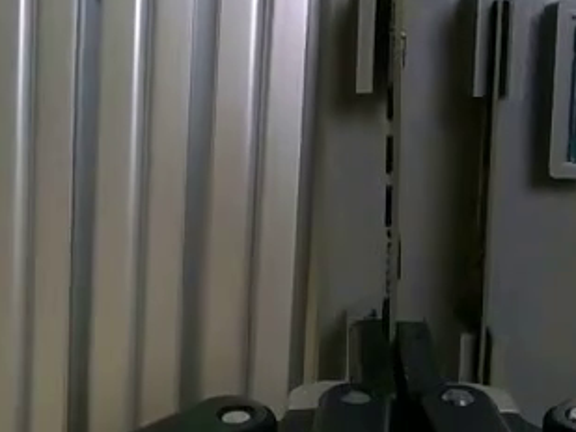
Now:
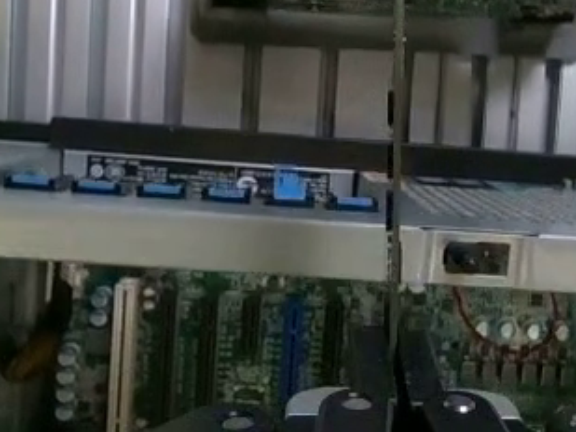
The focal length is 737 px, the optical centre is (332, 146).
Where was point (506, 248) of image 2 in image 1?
out of view
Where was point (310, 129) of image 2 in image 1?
out of view
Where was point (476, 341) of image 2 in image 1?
out of view
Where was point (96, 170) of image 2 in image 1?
out of view
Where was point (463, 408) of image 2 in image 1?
on the gripper
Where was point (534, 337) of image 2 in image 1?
out of view
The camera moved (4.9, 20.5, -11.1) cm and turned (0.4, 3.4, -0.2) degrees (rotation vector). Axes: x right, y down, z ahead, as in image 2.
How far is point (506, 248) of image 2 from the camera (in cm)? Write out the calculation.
Same point in image 1: out of view, so can't triangulate
Estimated depth ~ 21.9 cm
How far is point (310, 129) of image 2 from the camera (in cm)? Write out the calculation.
Same point in image 1: out of view, so can't triangulate
Estimated depth ~ 38.7 cm
